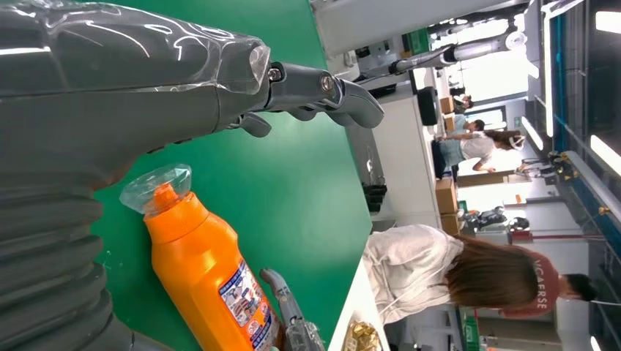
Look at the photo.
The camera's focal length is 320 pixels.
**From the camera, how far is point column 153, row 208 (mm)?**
257 mm.

